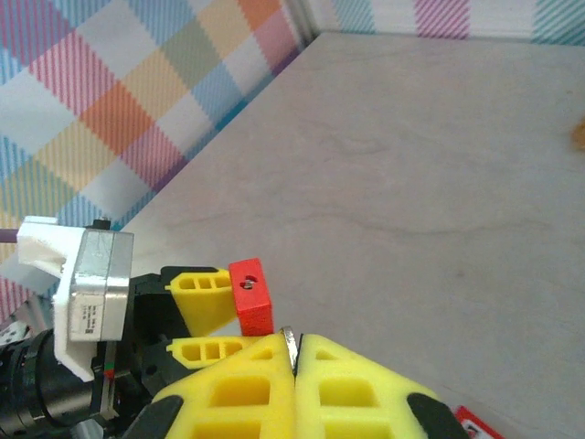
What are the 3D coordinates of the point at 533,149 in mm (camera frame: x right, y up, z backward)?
(268, 78, -389)

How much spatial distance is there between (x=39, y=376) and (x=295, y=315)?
241 millimetres

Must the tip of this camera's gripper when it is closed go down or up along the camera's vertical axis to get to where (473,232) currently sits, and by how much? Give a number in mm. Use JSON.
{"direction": "up", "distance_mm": 23}

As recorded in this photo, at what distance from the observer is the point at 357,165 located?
0.480 metres

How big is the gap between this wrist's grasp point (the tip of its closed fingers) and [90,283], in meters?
0.106

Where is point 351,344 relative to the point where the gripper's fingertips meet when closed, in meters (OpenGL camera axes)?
(0.060, -0.084, -0.253)

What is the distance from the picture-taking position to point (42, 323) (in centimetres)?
55.2

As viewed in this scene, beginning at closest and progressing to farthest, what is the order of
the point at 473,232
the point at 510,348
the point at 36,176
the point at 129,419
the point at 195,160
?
the point at 129,419 < the point at 510,348 < the point at 473,232 < the point at 36,176 < the point at 195,160

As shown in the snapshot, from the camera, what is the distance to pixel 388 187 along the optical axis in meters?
0.438

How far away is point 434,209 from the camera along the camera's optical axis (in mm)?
395

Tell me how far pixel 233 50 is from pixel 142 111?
21.2 centimetres

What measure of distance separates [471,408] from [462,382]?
1.9 centimetres

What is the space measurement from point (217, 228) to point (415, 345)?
310 millimetres

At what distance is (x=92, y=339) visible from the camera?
16.7cm

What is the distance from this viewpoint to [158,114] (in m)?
0.633

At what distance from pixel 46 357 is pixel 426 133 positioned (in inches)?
17.88

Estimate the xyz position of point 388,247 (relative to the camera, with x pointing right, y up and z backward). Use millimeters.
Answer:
(110, -29, -391)

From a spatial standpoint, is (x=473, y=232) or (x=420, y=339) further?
(x=473, y=232)

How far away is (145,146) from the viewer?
2.096ft

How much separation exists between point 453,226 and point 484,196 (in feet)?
0.160

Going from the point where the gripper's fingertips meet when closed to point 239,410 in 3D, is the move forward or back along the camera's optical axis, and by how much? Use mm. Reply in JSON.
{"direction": "back", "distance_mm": 34}

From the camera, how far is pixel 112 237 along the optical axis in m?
0.175

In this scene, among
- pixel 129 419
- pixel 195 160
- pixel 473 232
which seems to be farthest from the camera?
pixel 195 160

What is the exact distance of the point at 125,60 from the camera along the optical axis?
0.565 m

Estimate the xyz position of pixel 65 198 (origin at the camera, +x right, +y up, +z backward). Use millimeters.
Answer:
(-363, 37, -581)

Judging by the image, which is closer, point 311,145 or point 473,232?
point 473,232
